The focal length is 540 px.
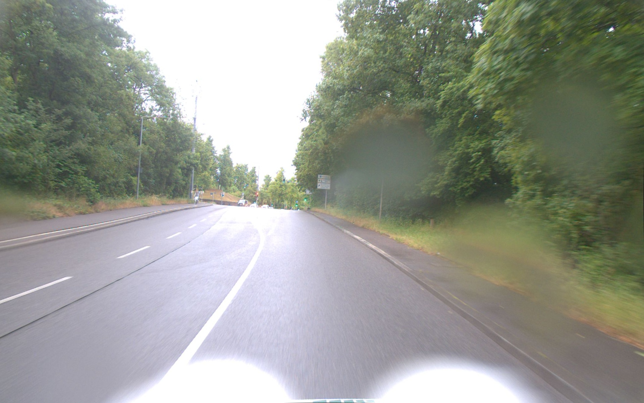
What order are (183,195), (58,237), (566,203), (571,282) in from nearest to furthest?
(571,282)
(566,203)
(58,237)
(183,195)

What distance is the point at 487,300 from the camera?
25.4 ft

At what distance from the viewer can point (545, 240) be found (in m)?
11.0

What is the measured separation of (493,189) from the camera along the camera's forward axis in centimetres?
2365

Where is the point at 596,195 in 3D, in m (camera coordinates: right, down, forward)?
(4.74, -0.04, 9.51)

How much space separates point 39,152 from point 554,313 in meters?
27.5

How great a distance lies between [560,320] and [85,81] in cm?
3161

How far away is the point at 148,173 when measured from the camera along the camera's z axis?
58.2 m

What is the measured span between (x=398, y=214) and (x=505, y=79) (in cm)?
1930

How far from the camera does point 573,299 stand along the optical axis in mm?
7317

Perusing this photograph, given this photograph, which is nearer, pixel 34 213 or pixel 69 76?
pixel 34 213

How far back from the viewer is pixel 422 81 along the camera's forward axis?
81.7ft

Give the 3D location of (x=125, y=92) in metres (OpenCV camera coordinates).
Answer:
(-15.37, -7.68, 41.28)

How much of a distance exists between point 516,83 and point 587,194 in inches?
89.8

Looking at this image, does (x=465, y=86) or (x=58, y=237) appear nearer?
(x=58, y=237)

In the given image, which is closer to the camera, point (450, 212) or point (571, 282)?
point (571, 282)

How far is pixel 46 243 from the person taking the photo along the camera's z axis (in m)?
16.1

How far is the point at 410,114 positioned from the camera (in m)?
23.8

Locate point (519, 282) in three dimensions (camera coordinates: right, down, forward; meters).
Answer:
(3.23, 1.35, 9.09)

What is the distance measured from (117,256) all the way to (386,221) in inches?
657

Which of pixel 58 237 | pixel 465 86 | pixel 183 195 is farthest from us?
pixel 183 195

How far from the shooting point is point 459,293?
838 cm

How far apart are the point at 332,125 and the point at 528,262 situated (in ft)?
61.5
